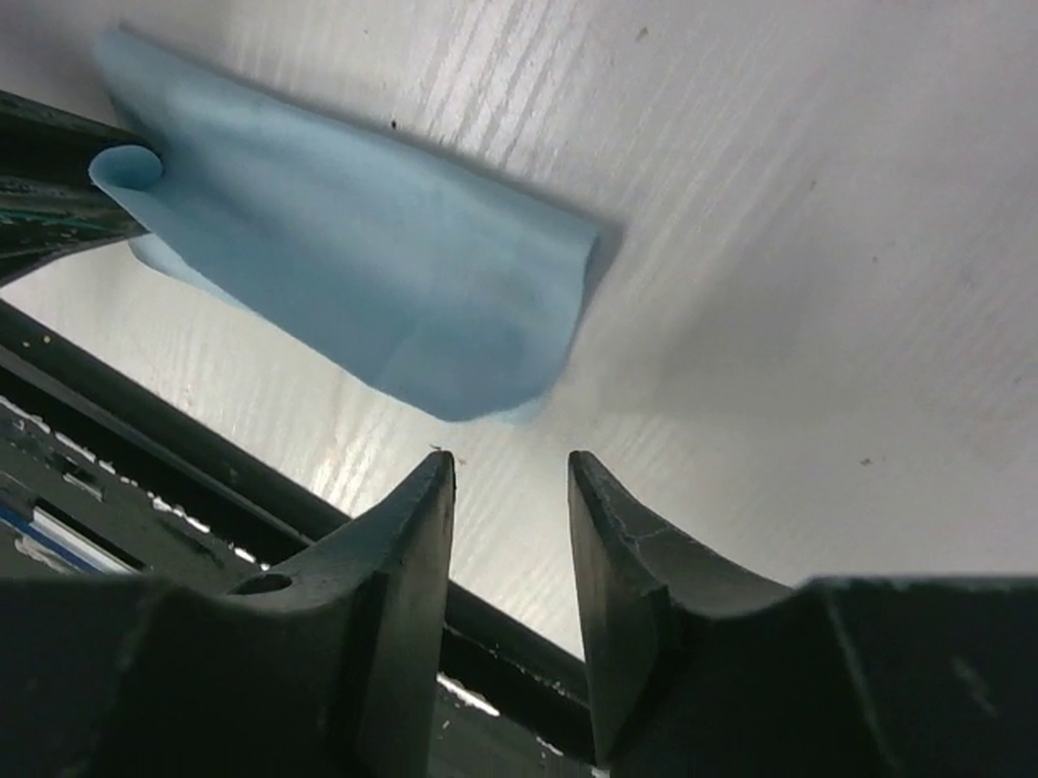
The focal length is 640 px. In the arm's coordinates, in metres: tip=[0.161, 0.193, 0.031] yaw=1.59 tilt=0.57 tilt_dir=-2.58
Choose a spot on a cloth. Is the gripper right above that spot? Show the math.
Cloth: at (359, 276)
Spot straight below the gripper: (540, 419)
Gap right in the image ≈ -0.050 m
Gap up in the image ≈ 0.036 m
Image right, in the arm's axes = (cos(yaw), sin(yaw)) = (cos(1.59), sin(1.59)) = (-0.019, 1.000)
Image up, in the arm's axes = (-sin(yaw), cos(yaw)) = (-1.000, -0.019)
Move = gap right × image right + gap up × image up = -0.050 × (-0.019, 1.000) + 0.036 × (-1.000, -0.019) = (-0.035, -0.051) m
Target = tip + move = (0.161, 0.193) + (-0.035, -0.051) = (0.126, 0.142) m
Length of the move = √((-0.035)² + (-0.051)²) = 0.062 m
Lined up (within 0.02 m)? 0.062 ≥ 0.02, so no
